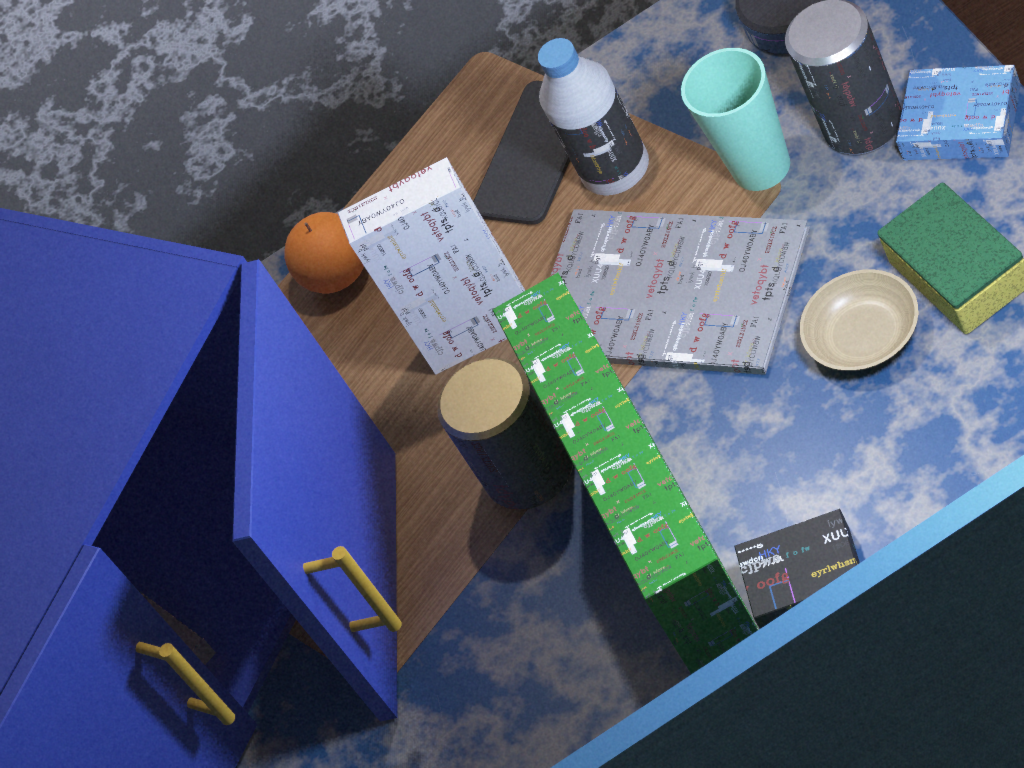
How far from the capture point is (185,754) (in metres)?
2.174

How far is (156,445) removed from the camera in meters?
2.432

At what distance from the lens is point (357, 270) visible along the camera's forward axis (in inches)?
96.18

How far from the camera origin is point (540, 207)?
7.981 ft

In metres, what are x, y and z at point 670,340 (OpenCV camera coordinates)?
(0.124, -0.034, 2.308)

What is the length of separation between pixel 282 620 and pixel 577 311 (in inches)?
14.76

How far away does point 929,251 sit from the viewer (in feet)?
7.315

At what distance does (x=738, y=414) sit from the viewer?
2258mm

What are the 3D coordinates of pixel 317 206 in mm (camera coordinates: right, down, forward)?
(-196, -179, 2965)

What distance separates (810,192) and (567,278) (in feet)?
0.679

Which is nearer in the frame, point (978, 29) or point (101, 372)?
point (101, 372)

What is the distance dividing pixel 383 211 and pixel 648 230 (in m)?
0.246

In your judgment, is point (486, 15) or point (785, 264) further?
point (486, 15)

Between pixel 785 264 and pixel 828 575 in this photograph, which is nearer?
pixel 828 575

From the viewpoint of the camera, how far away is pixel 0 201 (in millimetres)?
2777

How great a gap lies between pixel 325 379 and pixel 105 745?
12.93 inches

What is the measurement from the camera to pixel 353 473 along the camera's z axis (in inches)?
88.09

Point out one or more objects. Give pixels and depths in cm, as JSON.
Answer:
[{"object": "box", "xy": [434, 263], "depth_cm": 228.6}, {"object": "cup", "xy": [738, 116], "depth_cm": 228.4}]
